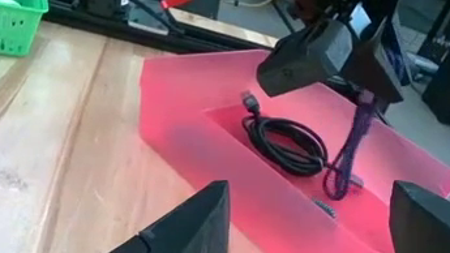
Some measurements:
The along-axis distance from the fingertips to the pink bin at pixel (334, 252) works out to 132 mm.
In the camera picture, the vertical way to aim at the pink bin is down.
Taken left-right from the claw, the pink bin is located 25 mm to the right.
